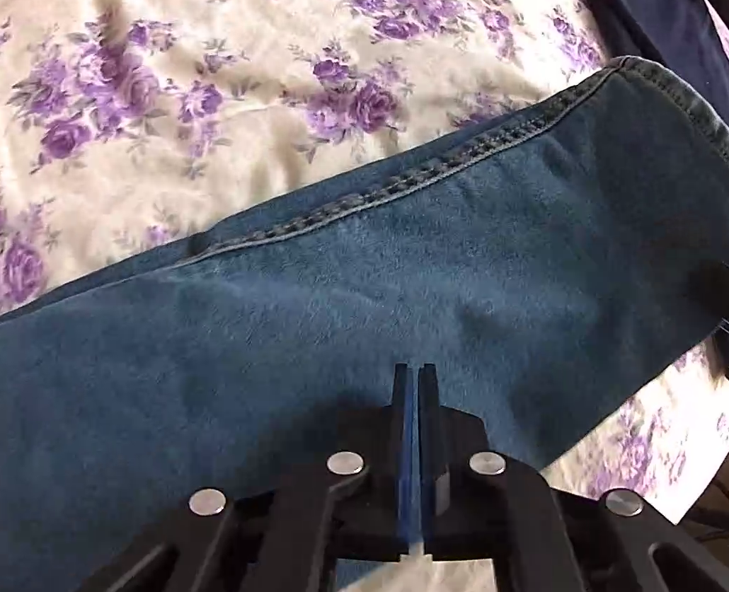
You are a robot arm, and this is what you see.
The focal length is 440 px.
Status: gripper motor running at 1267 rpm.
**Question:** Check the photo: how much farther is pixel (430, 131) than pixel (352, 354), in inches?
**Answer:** by 2.0 inches

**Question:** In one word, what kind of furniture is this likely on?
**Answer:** Bed

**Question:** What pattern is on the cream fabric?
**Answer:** It has a print of purple roses with leaves.

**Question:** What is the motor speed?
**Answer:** 1267 rpm

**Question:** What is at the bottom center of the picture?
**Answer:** It is a black two-fingered gripper with round silver fasteners.

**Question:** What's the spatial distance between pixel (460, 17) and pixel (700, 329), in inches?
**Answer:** roughly 7.6 inches

